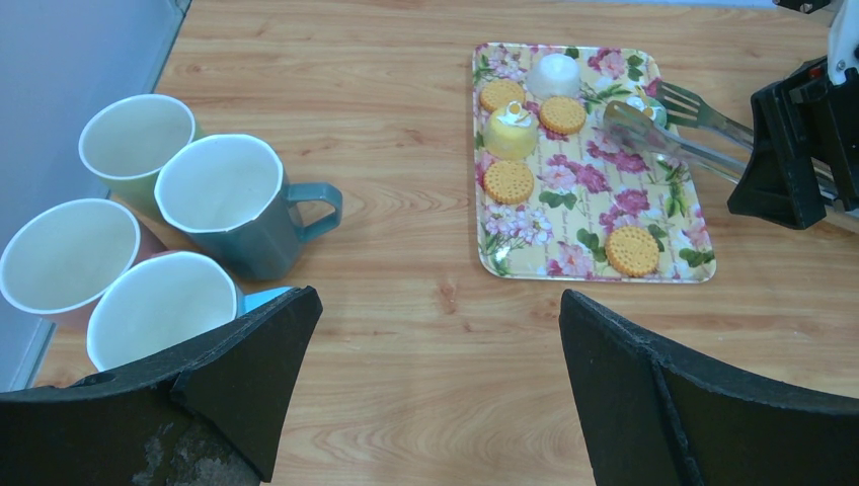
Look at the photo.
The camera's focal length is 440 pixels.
Q: If this photo were flipped vertically, would the yellow cake near 511,126 appear on the right or left side of the gripper?
A: right
Q: If the camera pans steadily, which direction, right or left, makes the floral tray near 607,187 drop out of view soonest?
A: left
Q: If the robot's leftward approach in the camera view was meant to end in line with the white cake near 553,76, which error did it make, stopped short or overshot?
A: overshot
Q: Which direction in the picture, right or left, would the white cake near 553,76 travel if it were pushed directly away from the gripper?
A: right
